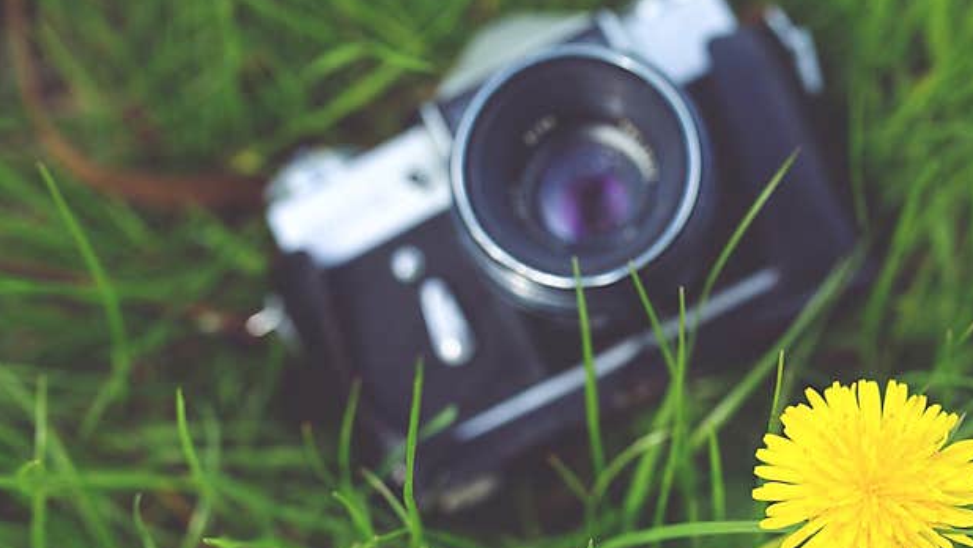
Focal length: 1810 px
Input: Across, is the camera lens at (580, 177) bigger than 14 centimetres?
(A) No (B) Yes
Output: A
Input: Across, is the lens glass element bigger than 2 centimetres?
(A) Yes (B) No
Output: A
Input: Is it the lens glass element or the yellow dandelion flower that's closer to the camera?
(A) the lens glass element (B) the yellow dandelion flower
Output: B
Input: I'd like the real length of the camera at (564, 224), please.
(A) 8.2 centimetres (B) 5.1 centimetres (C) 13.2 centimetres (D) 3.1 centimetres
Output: C
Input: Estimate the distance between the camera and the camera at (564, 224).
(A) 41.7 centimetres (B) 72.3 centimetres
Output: A
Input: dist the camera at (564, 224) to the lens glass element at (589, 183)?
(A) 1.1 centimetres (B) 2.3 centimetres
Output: A
